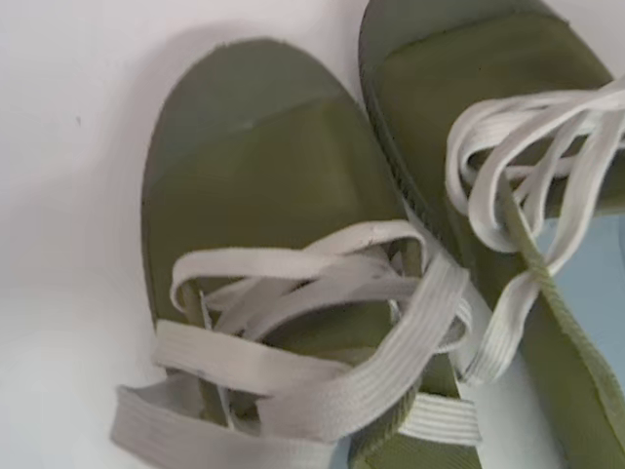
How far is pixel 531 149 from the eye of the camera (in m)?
0.207

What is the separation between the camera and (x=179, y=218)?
235 mm

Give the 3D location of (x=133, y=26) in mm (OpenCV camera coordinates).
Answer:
(-86, -94, 301)

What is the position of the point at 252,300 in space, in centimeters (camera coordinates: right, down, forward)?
(-1.9, 1.8, 20.2)

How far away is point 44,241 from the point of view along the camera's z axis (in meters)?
0.265

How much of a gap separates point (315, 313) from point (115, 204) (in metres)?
0.115

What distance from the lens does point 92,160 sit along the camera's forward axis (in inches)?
10.93

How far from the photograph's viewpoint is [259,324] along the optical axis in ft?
0.642

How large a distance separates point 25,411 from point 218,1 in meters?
0.190

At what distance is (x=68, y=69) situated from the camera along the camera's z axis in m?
0.291

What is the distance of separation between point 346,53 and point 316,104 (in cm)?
6.6

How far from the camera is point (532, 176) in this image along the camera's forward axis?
0.201 meters

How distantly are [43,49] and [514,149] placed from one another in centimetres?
21.8

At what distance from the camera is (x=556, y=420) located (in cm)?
22.8

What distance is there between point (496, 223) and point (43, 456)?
0.177 metres

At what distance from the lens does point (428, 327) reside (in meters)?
0.170

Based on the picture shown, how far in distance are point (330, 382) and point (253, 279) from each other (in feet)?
0.187

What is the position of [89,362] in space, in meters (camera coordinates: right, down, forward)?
(-0.086, 0.045, 0.255)
